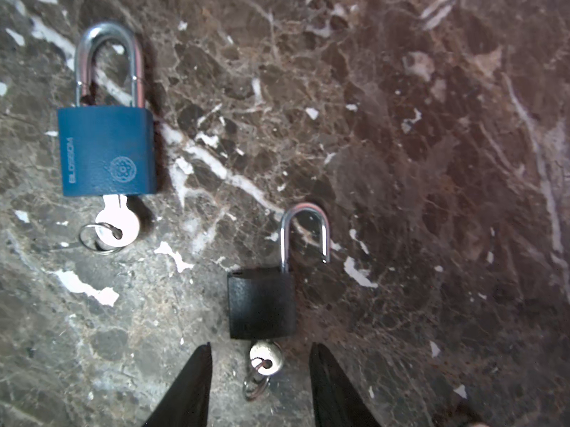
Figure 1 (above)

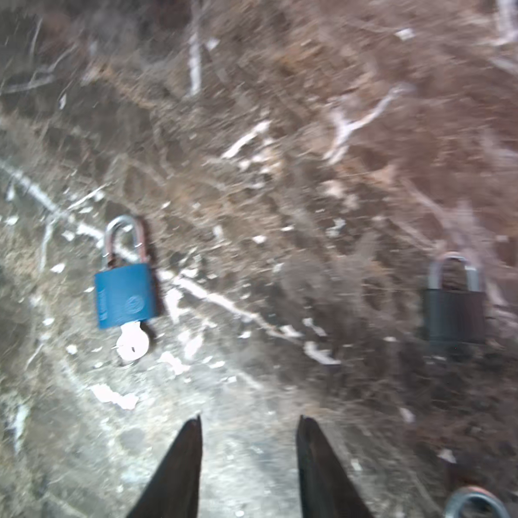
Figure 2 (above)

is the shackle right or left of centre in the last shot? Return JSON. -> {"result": "right"}
